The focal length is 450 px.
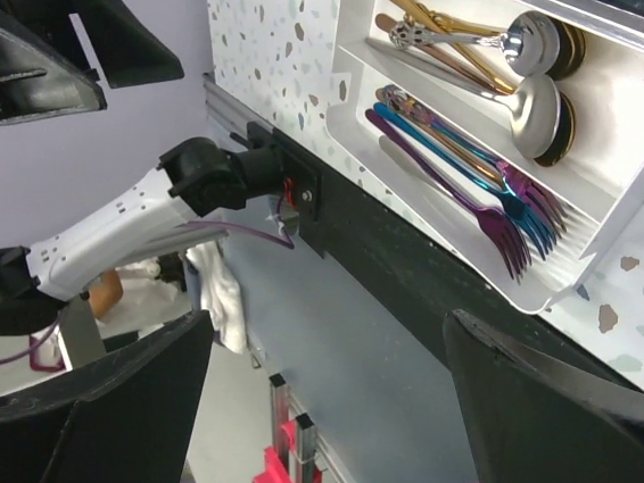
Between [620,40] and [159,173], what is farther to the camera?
[159,173]

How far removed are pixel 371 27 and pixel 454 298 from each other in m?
0.24

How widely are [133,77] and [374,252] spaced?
0.28m

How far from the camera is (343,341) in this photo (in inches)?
24.30

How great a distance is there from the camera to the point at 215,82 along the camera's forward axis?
75.9 cm

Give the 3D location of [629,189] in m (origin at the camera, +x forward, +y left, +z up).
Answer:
(0.209, -0.146, 0.025)

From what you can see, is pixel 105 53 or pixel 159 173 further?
pixel 159 173

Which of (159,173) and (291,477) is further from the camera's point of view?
(291,477)

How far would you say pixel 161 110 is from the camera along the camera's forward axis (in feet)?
2.53

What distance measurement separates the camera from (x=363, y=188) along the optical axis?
18.59 inches

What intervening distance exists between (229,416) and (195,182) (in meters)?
2.50

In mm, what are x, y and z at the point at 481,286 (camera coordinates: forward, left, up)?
(359, -130, -37)

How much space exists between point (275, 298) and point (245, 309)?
222mm

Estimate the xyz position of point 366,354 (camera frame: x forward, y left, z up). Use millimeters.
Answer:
(564, -57, -143)

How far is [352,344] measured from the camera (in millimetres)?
595

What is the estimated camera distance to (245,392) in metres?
2.81

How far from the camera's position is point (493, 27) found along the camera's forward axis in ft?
0.93

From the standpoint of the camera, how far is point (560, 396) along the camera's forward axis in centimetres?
8.0

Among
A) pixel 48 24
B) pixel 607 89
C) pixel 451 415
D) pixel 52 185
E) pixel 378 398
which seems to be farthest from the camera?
pixel 52 185

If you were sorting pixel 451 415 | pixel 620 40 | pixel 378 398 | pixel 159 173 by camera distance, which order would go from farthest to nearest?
pixel 378 398 → pixel 159 173 → pixel 451 415 → pixel 620 40

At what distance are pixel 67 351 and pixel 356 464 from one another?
0.74 m

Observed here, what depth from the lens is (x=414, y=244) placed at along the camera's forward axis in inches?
16.51

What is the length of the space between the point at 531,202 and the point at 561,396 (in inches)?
9.07
